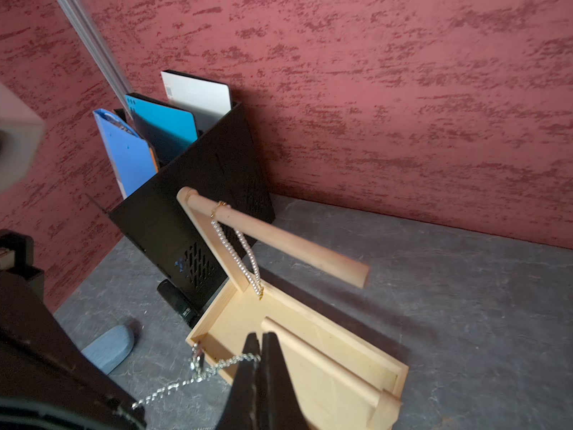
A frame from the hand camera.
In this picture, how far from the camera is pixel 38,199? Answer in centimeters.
49.6
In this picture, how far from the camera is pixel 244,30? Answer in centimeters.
38.5
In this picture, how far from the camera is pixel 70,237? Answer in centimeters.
57.2
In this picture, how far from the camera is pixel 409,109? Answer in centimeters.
37.9
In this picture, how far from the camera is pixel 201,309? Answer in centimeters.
46.7
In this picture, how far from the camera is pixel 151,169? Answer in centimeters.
30.9
